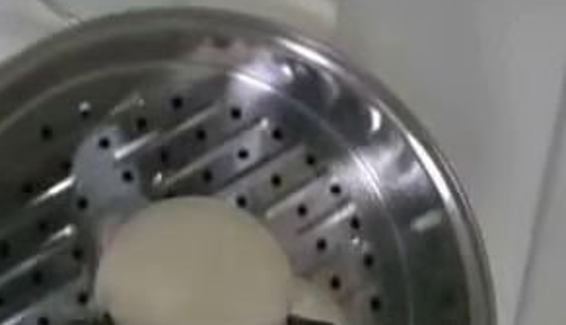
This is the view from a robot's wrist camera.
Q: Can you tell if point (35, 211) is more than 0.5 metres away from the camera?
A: no
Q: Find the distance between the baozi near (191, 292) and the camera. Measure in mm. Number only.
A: 225
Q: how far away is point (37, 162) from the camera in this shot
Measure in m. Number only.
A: 0.345
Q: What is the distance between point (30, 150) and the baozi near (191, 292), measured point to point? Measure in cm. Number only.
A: 17.1
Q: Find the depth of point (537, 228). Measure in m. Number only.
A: 0.597
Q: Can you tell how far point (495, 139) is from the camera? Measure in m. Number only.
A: 0.602
